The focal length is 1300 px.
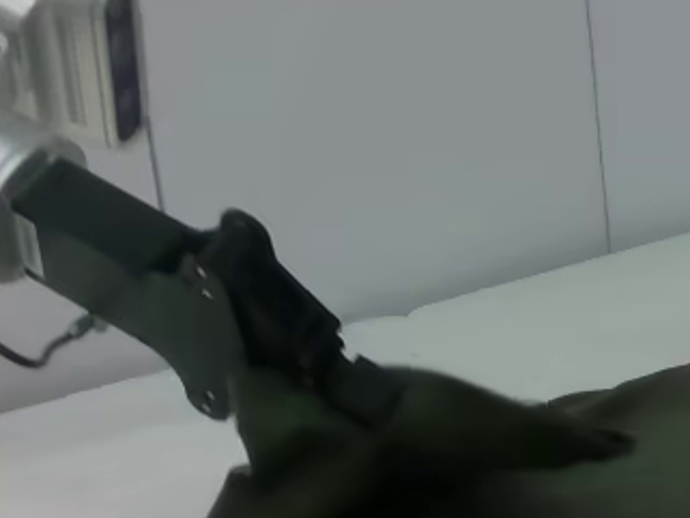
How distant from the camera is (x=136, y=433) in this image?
2.472 ft

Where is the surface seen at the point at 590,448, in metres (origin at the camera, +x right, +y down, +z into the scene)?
(0.106, 0.082, 0.559)

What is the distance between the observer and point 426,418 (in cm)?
47.5

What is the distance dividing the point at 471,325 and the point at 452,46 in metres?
0.236

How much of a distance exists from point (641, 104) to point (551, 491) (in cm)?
60.9

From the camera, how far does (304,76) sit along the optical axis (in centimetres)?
94.2

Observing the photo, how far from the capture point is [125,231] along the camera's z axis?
0.482 m

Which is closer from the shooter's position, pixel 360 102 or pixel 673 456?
pixel 673 456

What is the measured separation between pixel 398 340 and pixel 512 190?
22.0 centimetres

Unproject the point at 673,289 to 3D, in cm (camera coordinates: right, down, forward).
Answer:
(23.3, 2.1, 91.3)

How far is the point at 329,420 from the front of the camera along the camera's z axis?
1.521 ft

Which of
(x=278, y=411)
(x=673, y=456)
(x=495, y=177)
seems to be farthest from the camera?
(x=495, y=177)

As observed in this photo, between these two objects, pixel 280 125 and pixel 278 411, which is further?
pixel 280 125

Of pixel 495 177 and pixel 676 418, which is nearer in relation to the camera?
pixel 676 418

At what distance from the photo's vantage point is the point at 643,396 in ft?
2.167

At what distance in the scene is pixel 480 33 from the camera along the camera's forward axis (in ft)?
3.311

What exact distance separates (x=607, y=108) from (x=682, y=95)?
83 millimetres

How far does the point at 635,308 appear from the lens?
87.1 cm

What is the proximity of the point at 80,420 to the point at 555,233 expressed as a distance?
0.446m

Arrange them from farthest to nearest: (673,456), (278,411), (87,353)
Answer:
(87,353) → (673,456) → (278,411)

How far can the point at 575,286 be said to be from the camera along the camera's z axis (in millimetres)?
965

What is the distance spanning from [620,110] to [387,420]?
0.683 metres

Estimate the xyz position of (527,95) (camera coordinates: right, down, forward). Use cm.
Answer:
(14.7, -13.1, 103.9)
